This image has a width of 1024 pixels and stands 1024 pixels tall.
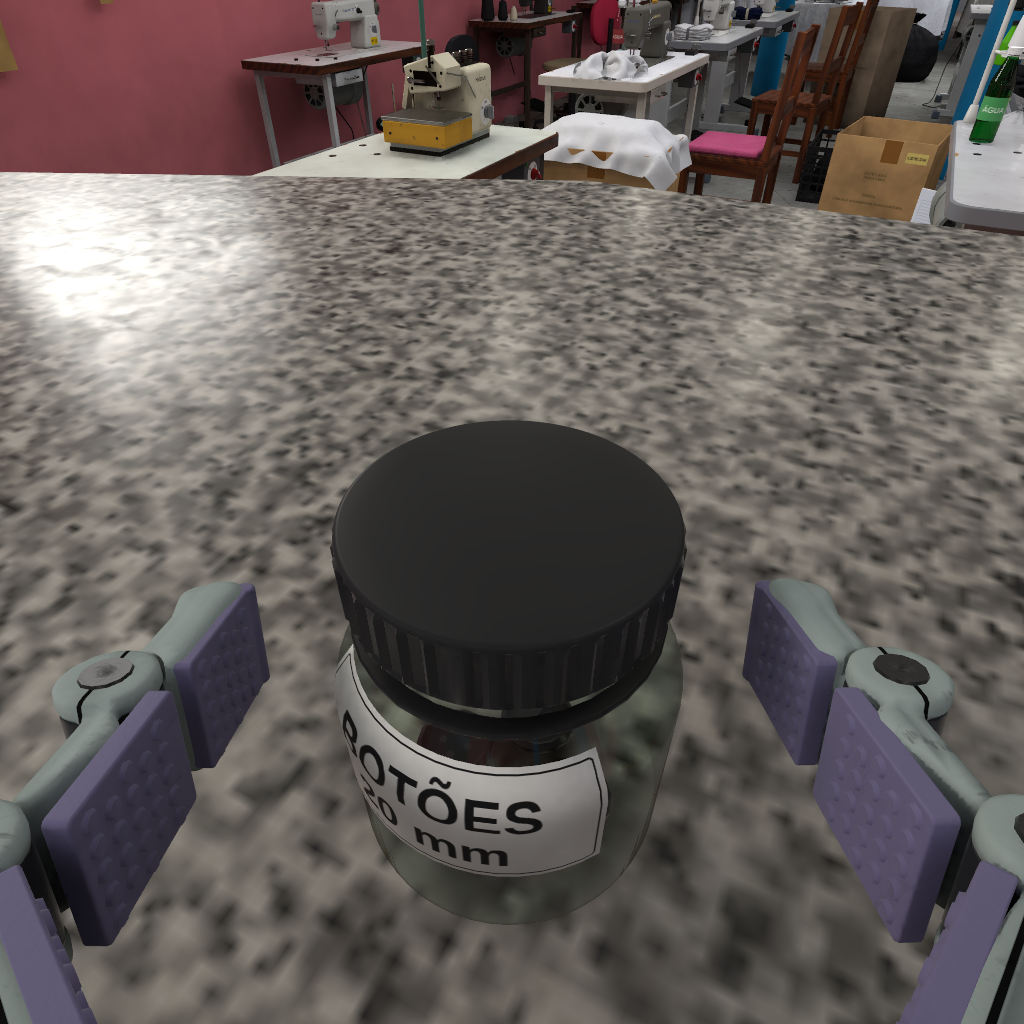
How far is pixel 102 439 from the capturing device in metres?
0.299

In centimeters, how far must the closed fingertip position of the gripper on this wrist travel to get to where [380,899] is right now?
7.0

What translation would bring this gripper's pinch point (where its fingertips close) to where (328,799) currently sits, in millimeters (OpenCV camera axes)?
(-45, 47, 36)

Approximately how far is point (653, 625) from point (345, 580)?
0.161 ft

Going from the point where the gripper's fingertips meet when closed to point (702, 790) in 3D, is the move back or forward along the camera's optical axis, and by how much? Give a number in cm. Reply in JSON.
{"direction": "forward", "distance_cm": 3.7}

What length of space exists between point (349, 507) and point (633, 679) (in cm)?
5.8

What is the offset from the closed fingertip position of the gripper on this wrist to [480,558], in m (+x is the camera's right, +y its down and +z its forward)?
(-0.004, -0.018, -0.027)

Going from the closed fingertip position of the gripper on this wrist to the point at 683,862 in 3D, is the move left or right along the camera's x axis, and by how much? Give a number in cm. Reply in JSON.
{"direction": "right", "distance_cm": 4.1}

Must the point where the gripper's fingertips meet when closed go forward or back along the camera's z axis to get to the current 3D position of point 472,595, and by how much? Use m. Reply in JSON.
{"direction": "back", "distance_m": 0.033}

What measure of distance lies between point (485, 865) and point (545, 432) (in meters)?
0.083

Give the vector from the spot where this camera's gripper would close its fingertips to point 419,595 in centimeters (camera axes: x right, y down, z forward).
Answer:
(-1.3, -1.2, -3.3)

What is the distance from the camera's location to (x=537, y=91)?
6.440 m

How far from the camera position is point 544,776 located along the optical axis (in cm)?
11.6

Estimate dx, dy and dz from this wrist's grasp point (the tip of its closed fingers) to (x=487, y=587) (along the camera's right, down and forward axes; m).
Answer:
(-0.002, -0.014, -0.032)

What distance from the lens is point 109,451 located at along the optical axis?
0.292 metres

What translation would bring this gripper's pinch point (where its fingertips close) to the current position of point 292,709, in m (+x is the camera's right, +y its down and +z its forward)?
(-0.060, 0.030, 0.056)

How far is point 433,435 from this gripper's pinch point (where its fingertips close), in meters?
0.043

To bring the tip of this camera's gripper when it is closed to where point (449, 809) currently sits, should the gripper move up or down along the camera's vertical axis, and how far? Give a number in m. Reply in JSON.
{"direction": "down", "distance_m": 0.026}

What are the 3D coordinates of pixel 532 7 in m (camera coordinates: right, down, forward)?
(0.172, -4.236, 5.784)

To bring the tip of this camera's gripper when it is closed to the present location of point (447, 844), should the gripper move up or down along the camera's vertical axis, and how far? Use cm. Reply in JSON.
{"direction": "down", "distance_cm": 3.6}
